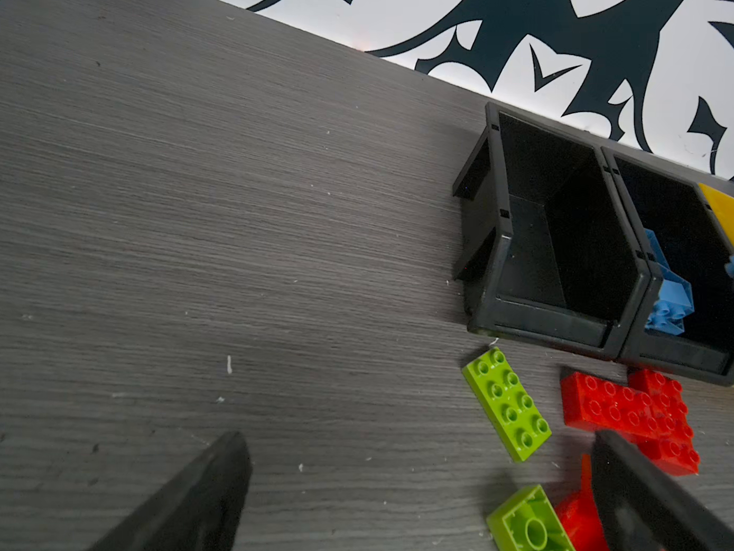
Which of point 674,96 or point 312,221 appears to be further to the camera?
point 674,96

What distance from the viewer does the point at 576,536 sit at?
0.200 metres

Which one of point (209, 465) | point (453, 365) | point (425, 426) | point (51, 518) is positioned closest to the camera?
point (209, 465)

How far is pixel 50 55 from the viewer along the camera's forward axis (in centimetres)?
31.3

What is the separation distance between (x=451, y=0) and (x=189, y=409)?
48.2cm

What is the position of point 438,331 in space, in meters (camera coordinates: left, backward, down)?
(-0.055, -0.261, 0.038)

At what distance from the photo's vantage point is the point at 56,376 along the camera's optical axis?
20.4cm

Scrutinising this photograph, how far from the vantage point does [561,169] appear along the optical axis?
12.66 inches

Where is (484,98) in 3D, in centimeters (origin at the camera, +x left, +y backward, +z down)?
(-16.4, -46.0, -22.9)

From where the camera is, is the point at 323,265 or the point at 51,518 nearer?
the point at 51,518

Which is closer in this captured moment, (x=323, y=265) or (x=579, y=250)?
(x=323, y=265)

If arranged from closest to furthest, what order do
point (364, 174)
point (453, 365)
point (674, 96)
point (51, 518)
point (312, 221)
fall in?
point (51, 518), point (453, 365), point (312, 221), point (364, 174), point (674, 96)

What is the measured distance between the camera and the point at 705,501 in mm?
240

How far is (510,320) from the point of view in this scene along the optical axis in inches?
9.31

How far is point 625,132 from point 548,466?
55.0 centimetres

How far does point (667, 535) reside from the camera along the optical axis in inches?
2.47

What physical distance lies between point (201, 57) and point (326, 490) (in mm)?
368

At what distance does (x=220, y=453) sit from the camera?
0.092 m

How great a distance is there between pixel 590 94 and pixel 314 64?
0.409 metres

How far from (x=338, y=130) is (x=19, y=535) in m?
0.313

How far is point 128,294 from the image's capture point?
231 mm

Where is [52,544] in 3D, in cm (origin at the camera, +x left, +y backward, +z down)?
(12.8, -17.5, 10.3)

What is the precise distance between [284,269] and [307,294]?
0.024m
